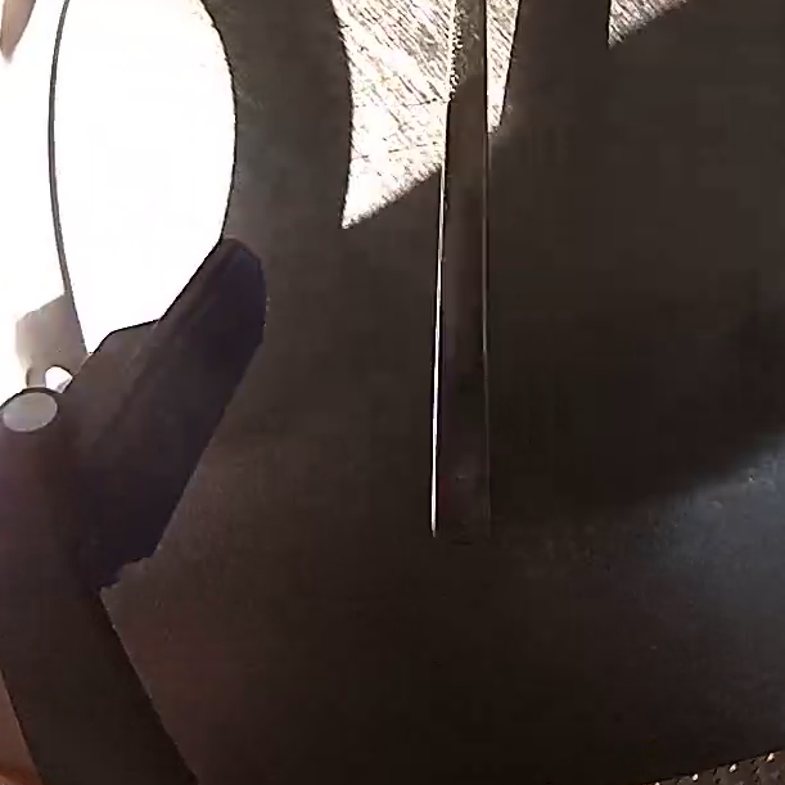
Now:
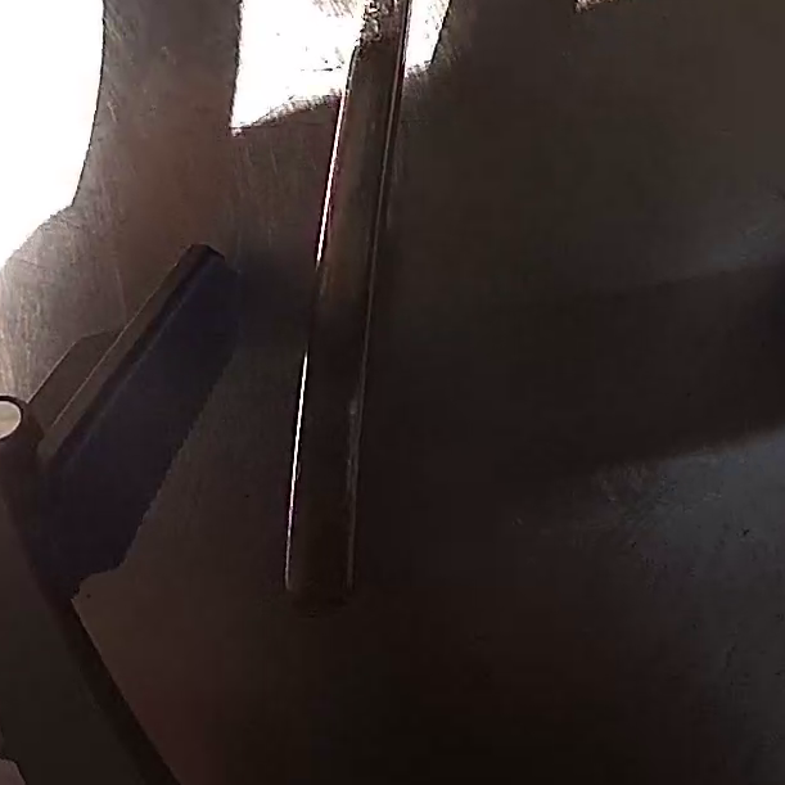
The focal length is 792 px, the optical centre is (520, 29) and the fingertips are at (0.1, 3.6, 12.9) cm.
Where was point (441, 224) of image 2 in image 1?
[532, 216]
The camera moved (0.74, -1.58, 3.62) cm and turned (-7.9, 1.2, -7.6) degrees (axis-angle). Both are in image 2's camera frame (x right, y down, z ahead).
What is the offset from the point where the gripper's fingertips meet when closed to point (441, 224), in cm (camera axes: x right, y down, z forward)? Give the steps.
Same point in image 1: (532, 216)
Lens distortion: small
With the camera's turn undone = (532, 216) rotated by (7.9, -1.2, 7.6) degrees = (498, 103)
Disparity in y = 103 - 224 = -121 px
Pixels from centre = 103 - 29 = 74 px
Depth = (focal length × move down - pixels from centre × move ahead) / disparity = (792 × (-1.58) - 74 × 3.62) / (-121) = (-1251.36 - 267.88) / (-121) = -1519.24 / (-121) = 12.6 cm
Right of the camera = (x - centre x) × depth / focal length = (441 - 520) × 12.6 / 792 = -1.3 cm
Down from the camera = (y - centre y) × depth / focal length = (224 - 29) × 12.6 / 792 = 3.1 cm
From the fingertips = (right, down, depth) - fingertips = (-1.3, 3.1, 12.6) - (0.1, 3.6, 12.9) = (-1.4, -0.5, -0.3) cm
If I closed now, would that point be between the fingertips? yes
